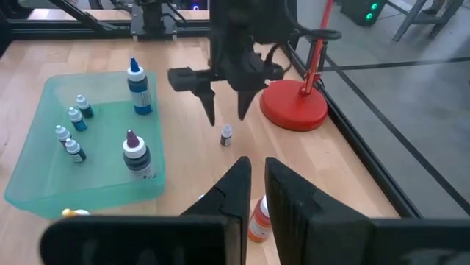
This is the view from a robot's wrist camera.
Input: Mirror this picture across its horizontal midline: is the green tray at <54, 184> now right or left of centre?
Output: left
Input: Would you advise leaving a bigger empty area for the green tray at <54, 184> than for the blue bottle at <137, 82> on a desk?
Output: yes
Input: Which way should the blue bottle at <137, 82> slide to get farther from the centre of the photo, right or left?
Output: left
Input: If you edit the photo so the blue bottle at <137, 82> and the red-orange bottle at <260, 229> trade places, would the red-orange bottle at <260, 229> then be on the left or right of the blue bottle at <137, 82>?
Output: left
